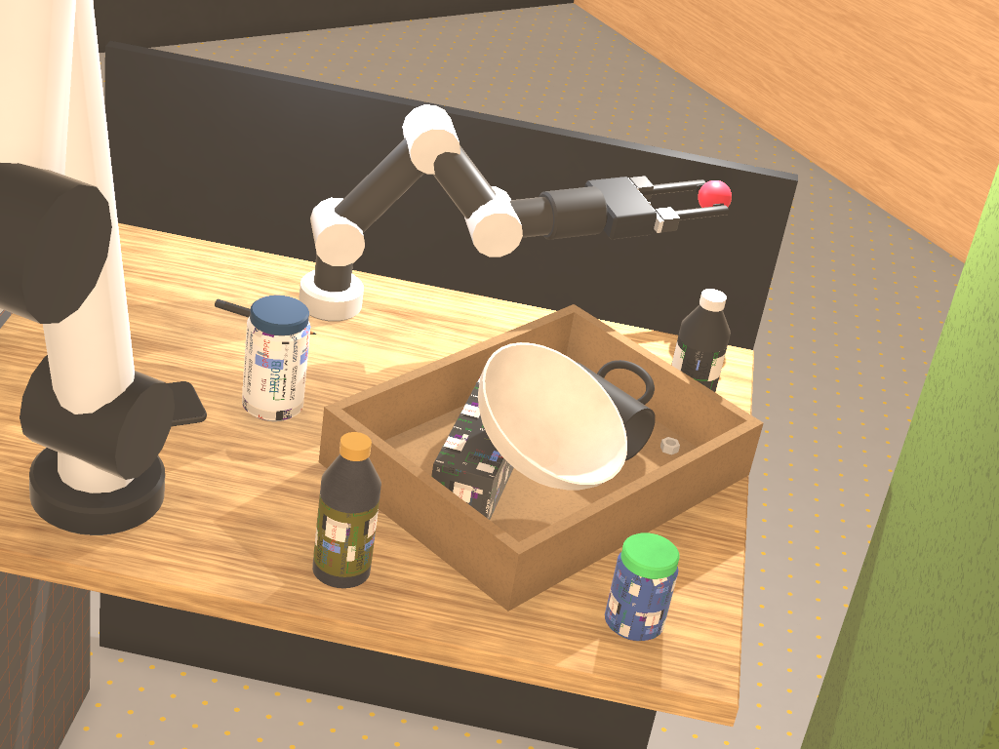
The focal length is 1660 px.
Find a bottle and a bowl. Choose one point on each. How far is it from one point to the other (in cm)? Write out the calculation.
Bottle: at (703, 340), depth ≈ 195.8 cm
Bowl: at (550, 417), depth ≈ 183.9 cm
Gap across the image ≈ 20.5 cm
Depth gap = 195.8 − 183.9 = 11.9 cm
Total distance = √(gap across the image² + depth gap²) = √(20.5² + 11.9²) = 23.7 cm
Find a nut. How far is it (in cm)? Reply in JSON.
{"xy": [669, 446], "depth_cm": 193.0}
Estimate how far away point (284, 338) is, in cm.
181.9
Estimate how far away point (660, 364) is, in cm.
196.0
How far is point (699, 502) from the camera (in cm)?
186.6
